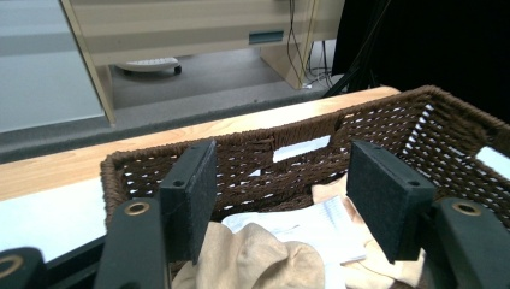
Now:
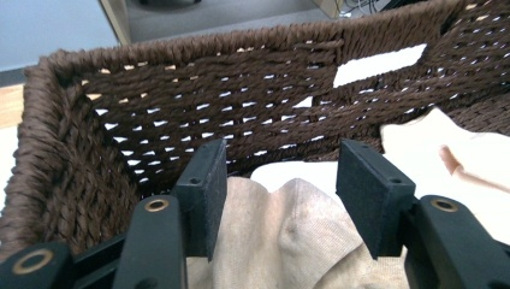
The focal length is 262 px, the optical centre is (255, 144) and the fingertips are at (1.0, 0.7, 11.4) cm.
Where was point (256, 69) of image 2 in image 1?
[223, 155]
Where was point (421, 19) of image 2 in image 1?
[319, 124]
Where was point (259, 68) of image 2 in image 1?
[225, 154]
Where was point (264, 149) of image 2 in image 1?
[230, 204]
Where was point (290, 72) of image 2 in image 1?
[244, 156]
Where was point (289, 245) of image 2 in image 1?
[242, 260]
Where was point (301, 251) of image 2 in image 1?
[249, 262]
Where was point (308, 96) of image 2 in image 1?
[257, 169]
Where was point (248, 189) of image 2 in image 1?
[218, 229]
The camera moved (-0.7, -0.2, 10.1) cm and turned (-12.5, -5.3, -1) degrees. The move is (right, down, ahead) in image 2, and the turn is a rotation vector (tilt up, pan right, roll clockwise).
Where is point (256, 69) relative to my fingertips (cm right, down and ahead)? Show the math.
In image 1: (223, 155)
Lens distortion: small
With the camera's turn undone = (223, 155) rotated by (12.5, 5.3, 1) degrees = (248, 97)
Disparity in y = 97 − 69 = 28 px
Pixels from centre = 97 − 144 = -47 px
Depth = (focal length × move down − pixels from centre × move ahead) ÷ disparity = (262 × (-0.2) − (-47) × 10.1) ÷ 28 = (-52.4 − (-474.7)) ÷ 28 = 422.3 ÷ 28 = 15.1 cm
Right of the camera = (x − centre x) × depth ÷ focal length = (256 − 255) × 15.1 ÷ 262 = 0.1 cm
Down from the camera = (y − centre y) × depth ÷ focal length = (69 − 144) × 15.1 ÷ 262 = -4.3 cm
From the fingertips = (right, down, depth) − fingertips = (0.1, -4.3, 15.1) − (1.0, 0.7, 11.4) = (-0.9, -5.0, 3.7) cm
Would closing now pinch that exact spot? no
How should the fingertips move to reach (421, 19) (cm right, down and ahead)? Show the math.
In image 1: (319, 124)
Lens distortion: small
With the camera's turn undone = (319, 124) rotated by (12.5, 5.3, 1) degrees = (350, 65)
Disparity in x = 350 − 421 = -71 px
Pixels from centre = 350 − 255 = 95 px
Depth = (focal length × move right − pixels from centre × move ahead) ÷ disparity = (262 × (-0.7) − 95 × 10.1) ÷ (-71) = (-183.4 − 959.5) ÷ (-71) = -1142.9 ÷ (-71) = 16.1 cm
Right of the camera ≈ 10.3 cm
Down from the camera ≈ -7.8 cm
From the fingertips = (right, down, depth) − fingertips = (10.3, -7.8, 16.1) − (1.0, 0.7, 11.4) = (9.3, -8.5, 4.7) cm
Would closing now pinch that exact spot? no
